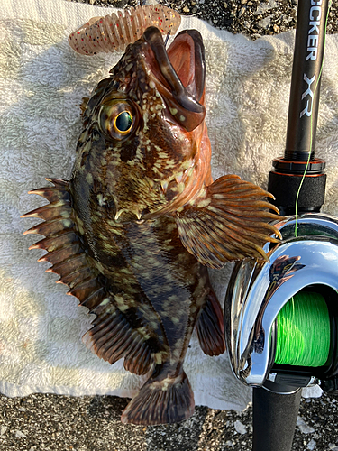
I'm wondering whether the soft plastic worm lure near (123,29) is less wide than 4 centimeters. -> yep
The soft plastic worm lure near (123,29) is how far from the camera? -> In camera coordinates, the soft plastic worm lure near (123,29) has a depth of 21.2 centimeters.
